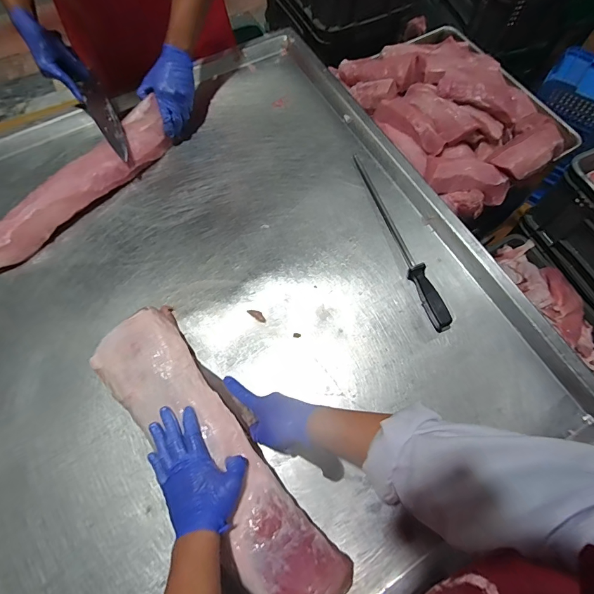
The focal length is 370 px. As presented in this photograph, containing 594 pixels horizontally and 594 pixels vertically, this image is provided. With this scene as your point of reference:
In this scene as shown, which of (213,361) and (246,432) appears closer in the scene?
(246,432)

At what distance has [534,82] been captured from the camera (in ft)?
5.010

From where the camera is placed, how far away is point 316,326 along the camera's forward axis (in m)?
0.675

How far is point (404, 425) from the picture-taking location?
447mm

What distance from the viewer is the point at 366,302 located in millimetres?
685

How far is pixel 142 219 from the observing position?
0.772 meters

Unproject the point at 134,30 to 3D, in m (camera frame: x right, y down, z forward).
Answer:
(-0.356, -0.590, 0.811)

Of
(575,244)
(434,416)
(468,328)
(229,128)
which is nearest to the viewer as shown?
(434,416)

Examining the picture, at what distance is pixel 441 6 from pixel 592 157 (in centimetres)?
92.8

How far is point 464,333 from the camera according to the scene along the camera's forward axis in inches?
25.68

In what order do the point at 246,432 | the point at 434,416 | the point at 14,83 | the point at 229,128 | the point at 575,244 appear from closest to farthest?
1. the point at 434,416
2. the point at 246,432
3. the point at 229,128
4. the point at 575,244
5. the point at 14,83

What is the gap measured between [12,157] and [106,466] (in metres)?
0.684

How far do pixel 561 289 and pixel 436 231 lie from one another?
22.92 inches

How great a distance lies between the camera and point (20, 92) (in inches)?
78.59

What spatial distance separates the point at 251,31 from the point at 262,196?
113.6 centimetres

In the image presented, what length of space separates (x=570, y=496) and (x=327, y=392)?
381 mm

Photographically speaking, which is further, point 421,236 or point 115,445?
point 421,236

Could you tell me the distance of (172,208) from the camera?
782mm

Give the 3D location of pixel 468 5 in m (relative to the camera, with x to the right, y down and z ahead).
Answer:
(0.681, -1.158, 1.328)

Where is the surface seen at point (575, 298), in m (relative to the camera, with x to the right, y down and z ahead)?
(0.809, 0.005, 1.002)

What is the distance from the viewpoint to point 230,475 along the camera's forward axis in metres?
0.531

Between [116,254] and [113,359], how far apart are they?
0.230 m

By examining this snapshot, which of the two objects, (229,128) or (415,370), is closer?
(415,370)
